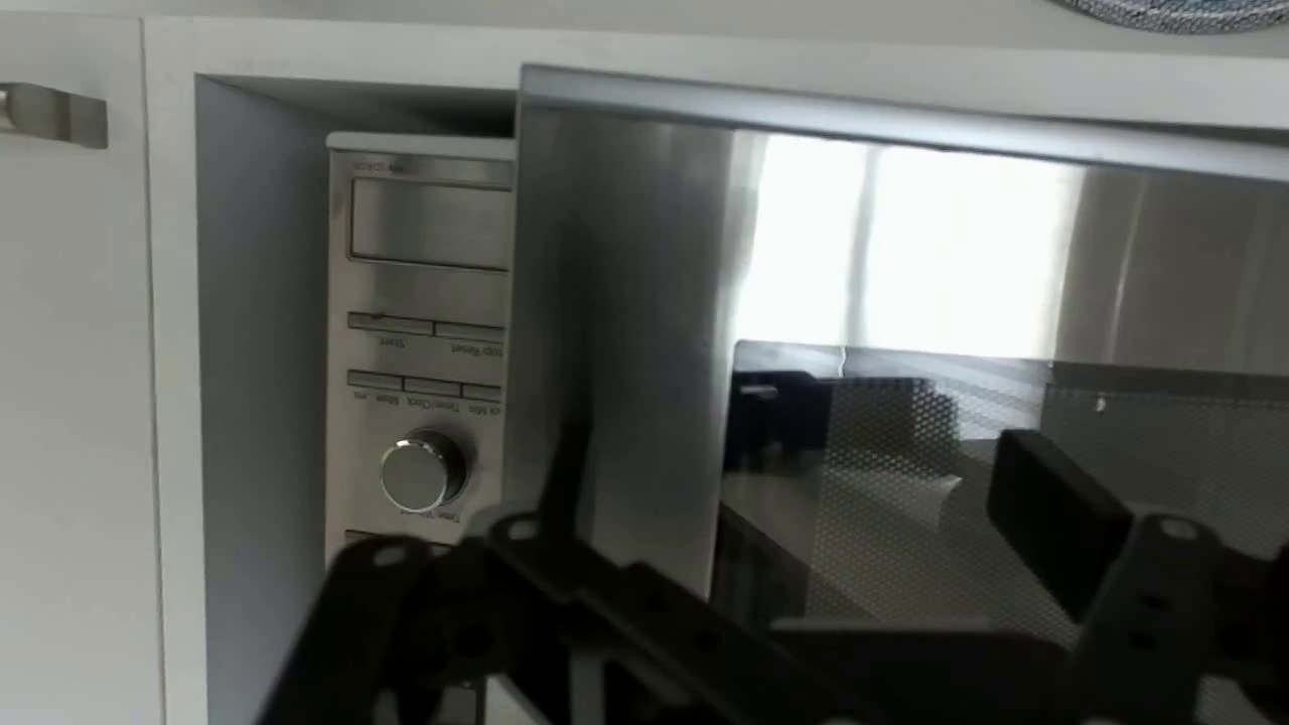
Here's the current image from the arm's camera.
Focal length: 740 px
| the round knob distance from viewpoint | 0.270 m |
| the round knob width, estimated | 0.031 m |
